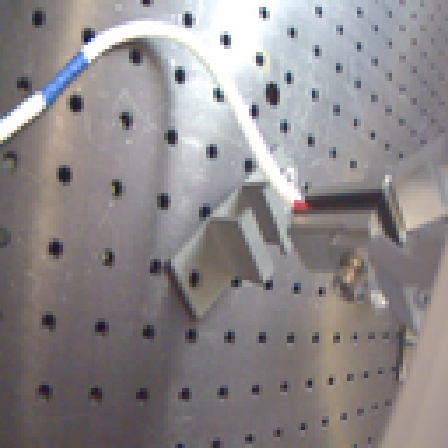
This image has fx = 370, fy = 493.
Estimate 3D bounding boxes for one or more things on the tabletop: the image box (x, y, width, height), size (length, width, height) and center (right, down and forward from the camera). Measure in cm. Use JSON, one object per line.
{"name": "gray metal bracket", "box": [172, 172, 118, 146], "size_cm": [6.6, 2.9, 2.9], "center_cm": [0.8, 0.8, 18.8]}

